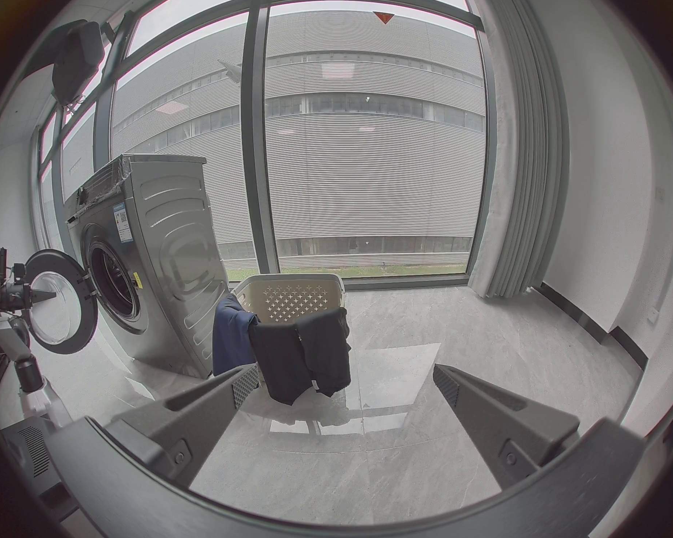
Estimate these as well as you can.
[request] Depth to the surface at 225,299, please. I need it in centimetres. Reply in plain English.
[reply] That's 55 centimetres.
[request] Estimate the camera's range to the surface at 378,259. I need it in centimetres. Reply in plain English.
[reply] Close to 127 centimetres.
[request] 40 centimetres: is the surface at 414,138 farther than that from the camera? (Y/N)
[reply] Y
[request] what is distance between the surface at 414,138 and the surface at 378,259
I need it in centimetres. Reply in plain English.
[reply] The distance is about 81 centimetres.
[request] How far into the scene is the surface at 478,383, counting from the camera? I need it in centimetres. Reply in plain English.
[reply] The depth is 7 centimetres.
